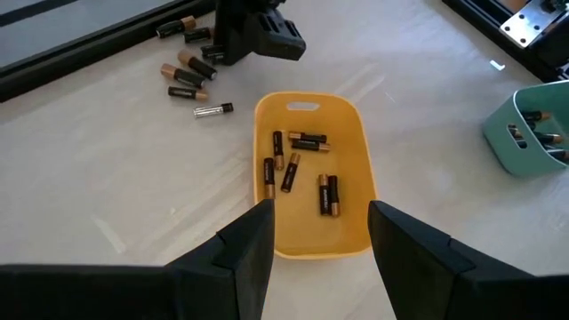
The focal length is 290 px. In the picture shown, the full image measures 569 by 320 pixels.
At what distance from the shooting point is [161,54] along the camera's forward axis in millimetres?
341

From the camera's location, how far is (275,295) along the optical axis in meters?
0.26

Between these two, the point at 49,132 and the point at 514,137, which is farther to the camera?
the point at 514,137

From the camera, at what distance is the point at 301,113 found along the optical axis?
30.3 cm

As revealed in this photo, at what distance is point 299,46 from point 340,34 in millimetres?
176

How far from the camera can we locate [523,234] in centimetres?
33.0

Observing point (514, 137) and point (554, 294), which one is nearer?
point (554, 294)

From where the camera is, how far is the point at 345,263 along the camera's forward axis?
11.08 inches

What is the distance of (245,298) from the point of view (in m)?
0.07

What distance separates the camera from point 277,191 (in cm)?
29.5

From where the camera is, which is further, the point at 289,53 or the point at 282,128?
the point at 282,128

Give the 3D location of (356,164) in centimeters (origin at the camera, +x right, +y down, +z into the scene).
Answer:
(6.8, 0.1, 28.1)

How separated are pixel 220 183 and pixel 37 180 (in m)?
0.17

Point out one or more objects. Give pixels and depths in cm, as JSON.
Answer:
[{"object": "orange tray", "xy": [356, 133], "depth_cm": 28.4}]

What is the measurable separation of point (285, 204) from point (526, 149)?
0.933 feet

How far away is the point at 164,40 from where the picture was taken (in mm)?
350

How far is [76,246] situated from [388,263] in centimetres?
27.0

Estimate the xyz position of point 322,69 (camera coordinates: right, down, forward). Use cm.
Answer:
(4.6, -12.3, 37.7)
